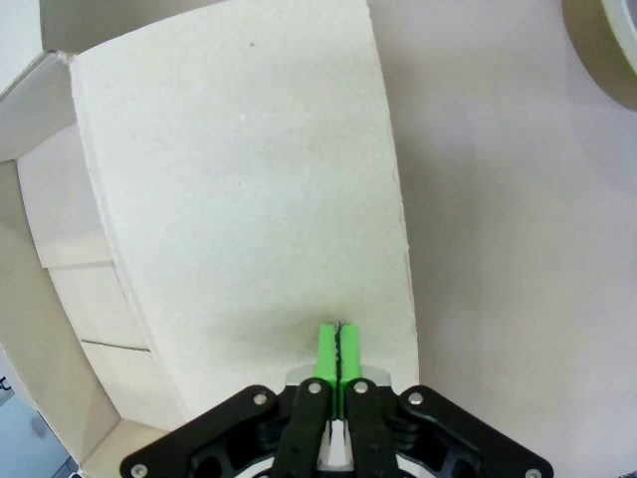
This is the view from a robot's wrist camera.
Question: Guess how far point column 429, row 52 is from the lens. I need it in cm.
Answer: 16.8 centimeters

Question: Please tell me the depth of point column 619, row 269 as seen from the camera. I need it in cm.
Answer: 17.9 centimeters

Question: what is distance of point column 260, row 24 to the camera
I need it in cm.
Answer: 9.5 centimeters

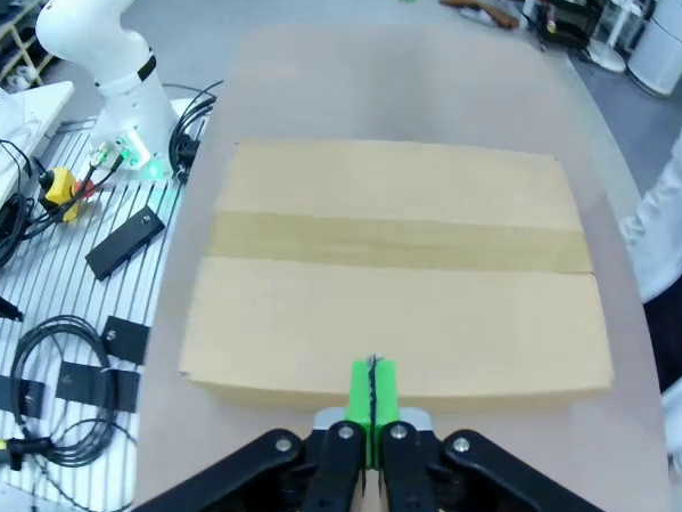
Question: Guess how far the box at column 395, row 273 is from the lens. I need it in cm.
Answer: 32.9 centimeters

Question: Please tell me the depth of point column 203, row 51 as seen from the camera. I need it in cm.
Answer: 220.8 centimeters

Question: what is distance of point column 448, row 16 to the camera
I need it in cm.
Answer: 242.6 centimeters

